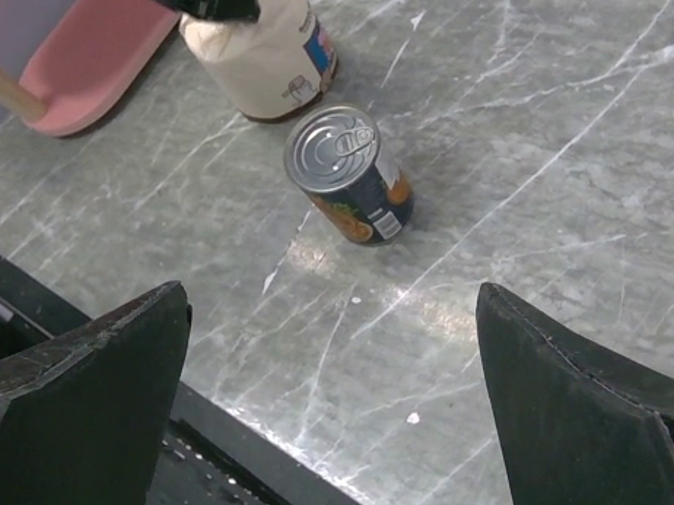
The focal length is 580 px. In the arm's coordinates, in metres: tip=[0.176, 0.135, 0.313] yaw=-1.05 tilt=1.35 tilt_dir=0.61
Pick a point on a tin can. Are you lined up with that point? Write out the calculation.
Tin can: pixel (337, 162)
Spot straight below the gripper: (501, 428)
Gap right in the picture ~ -0.082 m
Gap up in the picture ~ 0.174 m
Picture right, in the arm's axes = (cos(yaw), sin(yaw)) = (cos(-1.05), sin(-1.05)) = (0.498, -0.867)
Picture up, in the arm's axes = (-sin(yaw), cos(yaw)) = (0.867, 0.498)
Move = gap right * picture right + gap up * picture up = -0.082 * (0.498, -0.867) + 0.174 * (0.867, 0.498) = (0.110, 0.158) m
Goal = tip + move = (0.176, 0.135) + (0.110, 0.158) = (0.286, 0.293) m
Distance to move = sqrt(0.110**2 + 0.158**2) = 0.193 m
Lined up (within 0.02 m)? 0.193 >= 0.02, so no
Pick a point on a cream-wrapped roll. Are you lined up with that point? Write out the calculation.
Cream-wrapped roll: pixel (273, 64)
Spot straight below the gripper: (501, 428)
Gap right in the picture ~ -0.156 m
Gap up in the picture ~ 0.305 m
Picture right, in the arm's axes = (cos(yaw), sin(yaw)) = (cos(-1.05), sin(-1.05)) = (0.498, -0.867)
Picture up, in the arm's axes = (-sin(yaw), cos(yaw)) = (0.867, 0.498)
Move = gap right * picture right + gap up * picture up = -0.156 * (0.498, -0.867) + 0.305 * (0.867, 0.498) = (0.187, 0.287) m
Goal = tip + move = (0.176, 0.135) + (0.187, 0.287) = (0.363, 0.422) m
Distance to move = sqrt(0.187**2 + 0.287**2) = 0.343 m
Lined up (within 0.02 m)? 0.343 >= 0.02, so no
